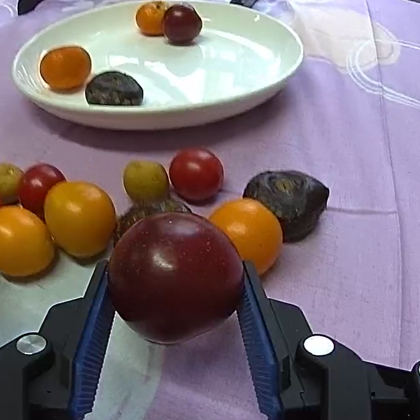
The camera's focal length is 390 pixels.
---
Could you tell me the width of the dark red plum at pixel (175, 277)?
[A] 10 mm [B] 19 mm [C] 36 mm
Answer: C
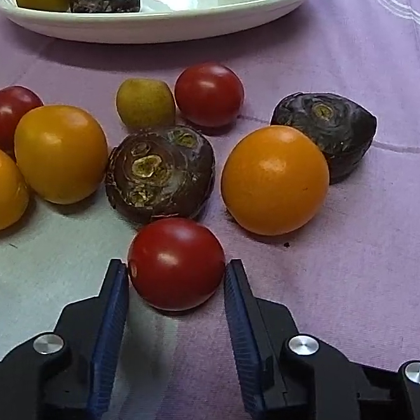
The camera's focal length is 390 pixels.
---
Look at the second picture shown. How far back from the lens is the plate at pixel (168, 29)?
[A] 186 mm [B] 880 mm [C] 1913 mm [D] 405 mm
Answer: A
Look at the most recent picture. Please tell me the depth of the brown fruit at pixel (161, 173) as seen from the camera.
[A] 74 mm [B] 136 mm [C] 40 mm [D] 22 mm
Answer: B
